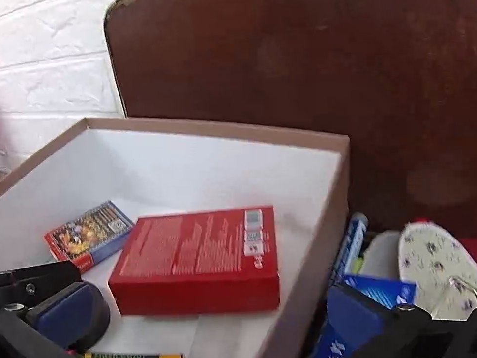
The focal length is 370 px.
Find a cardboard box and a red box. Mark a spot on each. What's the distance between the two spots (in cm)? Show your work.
Cardboard box: at (154, 168), depth ≈ 40.5 cm
Red box: at (208, 261), depth ≈ 29.0 cm
Difference across the image ≈ 10.3 cm
Depth difference = 40.5 - 29.0 = 11.5 cm
Total distance = √(difference across the image² + depth difference²) = √(10.3² + 11.5²) = 15.4 cm
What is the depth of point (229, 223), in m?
0.333
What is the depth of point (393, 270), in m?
0.275
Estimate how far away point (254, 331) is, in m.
0.283
